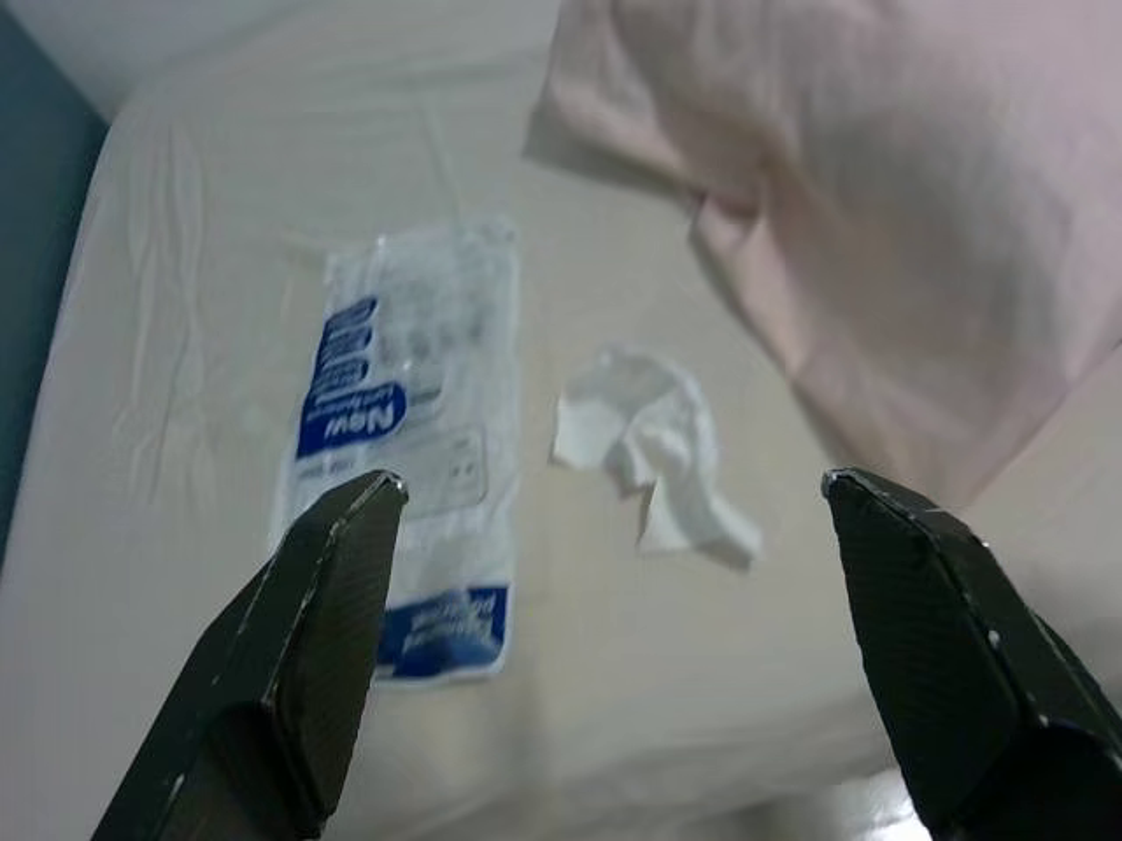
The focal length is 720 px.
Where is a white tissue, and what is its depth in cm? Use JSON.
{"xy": [633, 416], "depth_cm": 40.4}
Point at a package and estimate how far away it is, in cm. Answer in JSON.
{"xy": [411, 398], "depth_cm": 46.1}
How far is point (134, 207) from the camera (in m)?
0.712
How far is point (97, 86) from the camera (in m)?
0.831
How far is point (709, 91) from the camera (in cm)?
42.0
